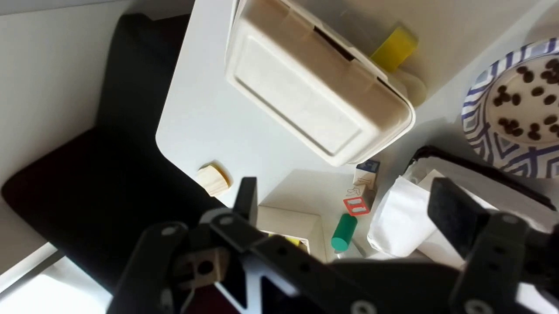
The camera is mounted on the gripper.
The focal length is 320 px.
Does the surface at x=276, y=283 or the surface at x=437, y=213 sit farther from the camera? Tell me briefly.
Probably the surface at x=437, y=213.
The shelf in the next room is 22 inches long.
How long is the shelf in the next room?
22 inches
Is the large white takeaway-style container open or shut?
Shut
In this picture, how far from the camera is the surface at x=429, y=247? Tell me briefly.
Roughly 20.2 inches.
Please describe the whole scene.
A pale table holds a closed white container, a blue and white dish with small dark brown pieces in it, a green cylinder, a small red and white box, a yellow item and some white paper or cloth. A black chair stands beside the table. Dark gripper parts show along the bottom of the view.
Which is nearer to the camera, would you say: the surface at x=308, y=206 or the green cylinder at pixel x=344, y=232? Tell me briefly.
The nearer one is the green cylinder at pixel x=344, y=232.
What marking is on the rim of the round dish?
Blue and white stripes
